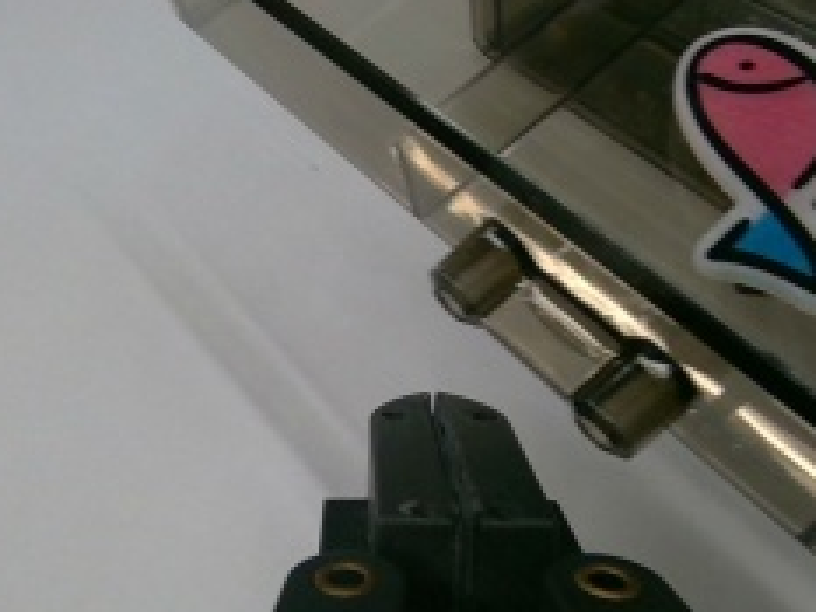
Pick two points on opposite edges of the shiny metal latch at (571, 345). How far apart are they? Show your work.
Physical size: about 3.3 cm
Edges: (460, 245), (663, 428)
Size in pixels = sqrt((663 - 460)^2 + (428 - 245)^2) = 273 px
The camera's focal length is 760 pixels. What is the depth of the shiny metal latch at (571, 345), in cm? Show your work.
Depth = focal length * physical size / size in pixels = 760 * 3.3 / 273 = 9.2 cm
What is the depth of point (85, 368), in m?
0.21
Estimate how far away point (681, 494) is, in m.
0.16
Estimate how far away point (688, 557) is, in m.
0.15
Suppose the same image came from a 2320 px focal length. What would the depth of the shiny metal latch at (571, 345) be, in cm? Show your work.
Depth = focal length * physical size / size in pixels = 2320 * 3.3 / 273 = 28.0 cm
